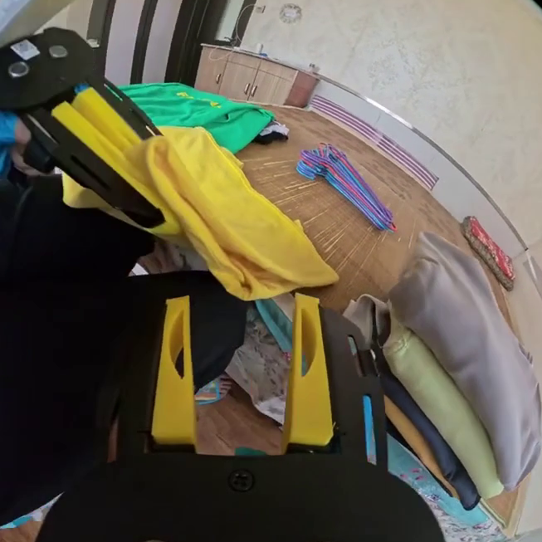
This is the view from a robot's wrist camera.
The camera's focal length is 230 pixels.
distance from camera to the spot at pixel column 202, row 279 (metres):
0.28
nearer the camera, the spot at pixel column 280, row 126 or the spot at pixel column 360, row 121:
spot at pixel column 280, row 126
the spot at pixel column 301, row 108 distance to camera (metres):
1.71
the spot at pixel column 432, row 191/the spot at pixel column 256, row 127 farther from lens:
spot at pixel column 432, row 191
